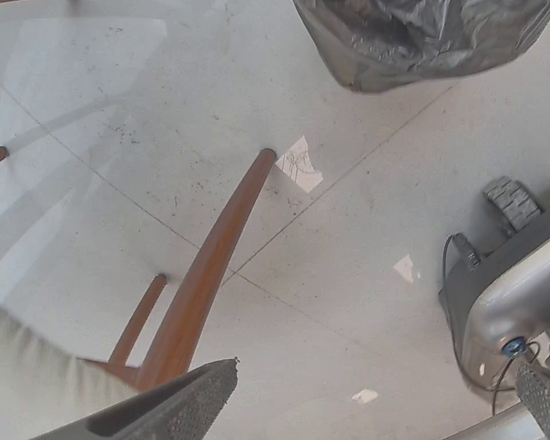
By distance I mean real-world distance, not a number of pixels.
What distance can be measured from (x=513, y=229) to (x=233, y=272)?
1.806 ft

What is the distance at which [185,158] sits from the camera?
20.23 inches

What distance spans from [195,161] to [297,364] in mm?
626

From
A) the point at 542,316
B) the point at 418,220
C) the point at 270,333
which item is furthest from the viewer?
the point at 270,333

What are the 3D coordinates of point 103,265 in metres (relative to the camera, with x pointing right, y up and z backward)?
(-0.392, -0.099, -0.661)

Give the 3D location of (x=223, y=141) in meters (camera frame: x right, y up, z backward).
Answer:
(-0.087, 0.126, -0.492)

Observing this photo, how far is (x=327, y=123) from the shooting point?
460 mm

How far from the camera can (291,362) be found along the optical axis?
0.811m

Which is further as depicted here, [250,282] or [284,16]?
[250,282]

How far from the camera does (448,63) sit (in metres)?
0.177

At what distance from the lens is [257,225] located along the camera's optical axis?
573 mm

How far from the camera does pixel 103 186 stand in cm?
55.5

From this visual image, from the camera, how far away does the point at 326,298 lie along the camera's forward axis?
66.4 centimetres

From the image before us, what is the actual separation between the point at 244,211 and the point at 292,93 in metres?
0.219

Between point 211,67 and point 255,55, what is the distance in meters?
0.069

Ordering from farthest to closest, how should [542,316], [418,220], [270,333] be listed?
1. [270,333]
2. [418,220]
3. [542,316]

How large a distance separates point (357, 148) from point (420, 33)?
29.2cm

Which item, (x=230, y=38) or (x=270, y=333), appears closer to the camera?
(x=230, y=38)

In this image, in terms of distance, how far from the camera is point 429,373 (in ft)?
2.761

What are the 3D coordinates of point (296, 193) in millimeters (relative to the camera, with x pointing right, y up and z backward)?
(36, 48, -532)

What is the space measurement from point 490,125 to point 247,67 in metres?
0.423

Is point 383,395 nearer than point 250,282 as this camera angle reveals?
No

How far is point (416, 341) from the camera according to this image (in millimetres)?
743
